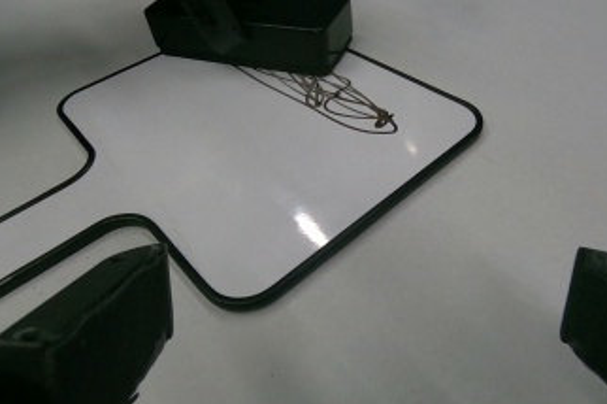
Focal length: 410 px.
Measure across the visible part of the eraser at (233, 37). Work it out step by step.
Actual span ≈ 13.0 cm
Endpoints: (153, 37), (349, 37)
Span in the image = 349 - 153 = 196 px
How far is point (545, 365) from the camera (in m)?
0.13
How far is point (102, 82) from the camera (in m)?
0.26
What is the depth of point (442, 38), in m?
0.27
